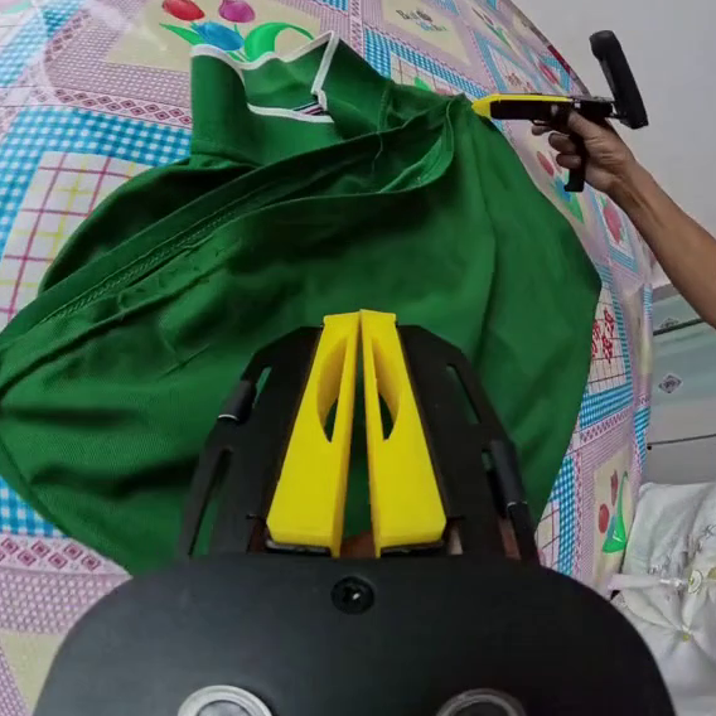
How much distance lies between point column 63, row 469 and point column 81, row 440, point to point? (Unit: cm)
Around 1.7cm.

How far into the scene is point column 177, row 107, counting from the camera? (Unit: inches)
The camera is 7.7in from point column 177, row 107.

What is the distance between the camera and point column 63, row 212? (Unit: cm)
15.0cm from the camera.

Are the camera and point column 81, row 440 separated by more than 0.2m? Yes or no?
no

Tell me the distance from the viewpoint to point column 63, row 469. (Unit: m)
It's 0.128m away.

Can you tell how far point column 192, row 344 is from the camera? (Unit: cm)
17.5cm.

